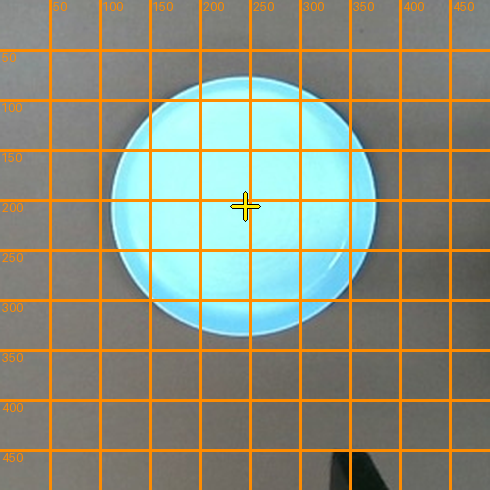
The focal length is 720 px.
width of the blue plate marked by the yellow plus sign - 18.6 centimeters
